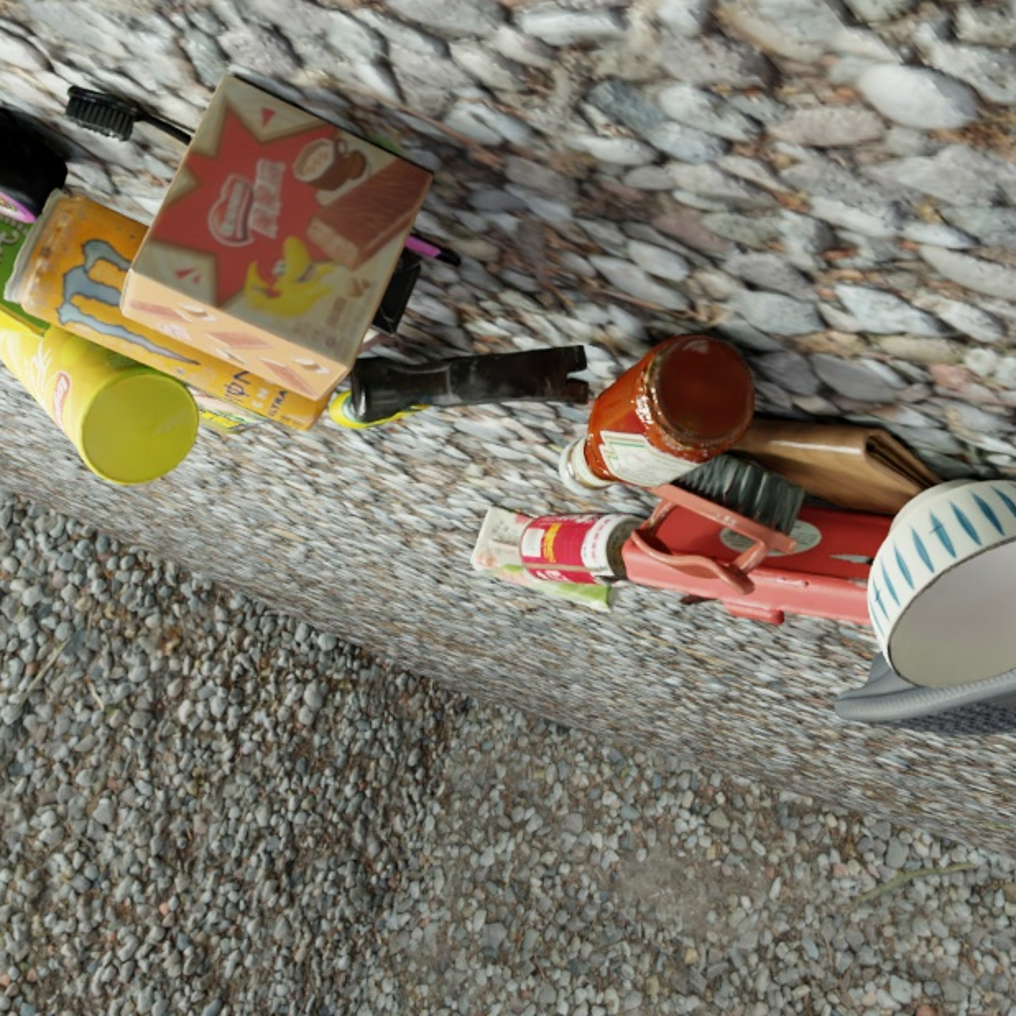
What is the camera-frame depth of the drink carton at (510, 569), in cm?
124.8
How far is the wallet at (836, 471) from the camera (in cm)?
78.9
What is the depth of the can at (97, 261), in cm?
68.6
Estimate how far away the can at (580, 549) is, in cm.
114.5
